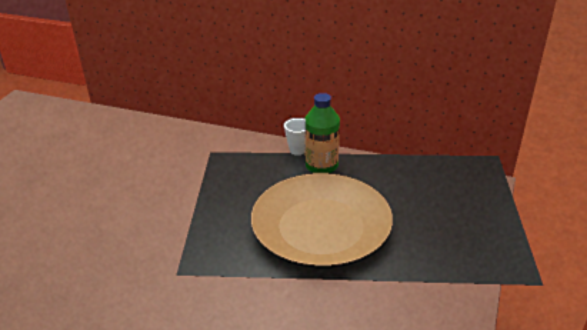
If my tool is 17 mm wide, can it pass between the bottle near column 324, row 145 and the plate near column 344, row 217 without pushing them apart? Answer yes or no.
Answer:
yes
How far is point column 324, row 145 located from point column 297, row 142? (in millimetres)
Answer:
83
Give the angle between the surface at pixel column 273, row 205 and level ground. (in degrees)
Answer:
25
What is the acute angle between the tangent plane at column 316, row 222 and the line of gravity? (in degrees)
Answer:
90
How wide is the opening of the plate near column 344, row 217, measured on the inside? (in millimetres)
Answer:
235
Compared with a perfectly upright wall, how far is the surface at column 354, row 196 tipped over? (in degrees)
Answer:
66
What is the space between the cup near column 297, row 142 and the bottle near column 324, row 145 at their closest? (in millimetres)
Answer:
10
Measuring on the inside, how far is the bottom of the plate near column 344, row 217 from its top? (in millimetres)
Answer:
22
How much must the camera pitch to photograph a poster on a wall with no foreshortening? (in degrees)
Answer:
36
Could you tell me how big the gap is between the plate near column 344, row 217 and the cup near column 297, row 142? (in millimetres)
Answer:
93
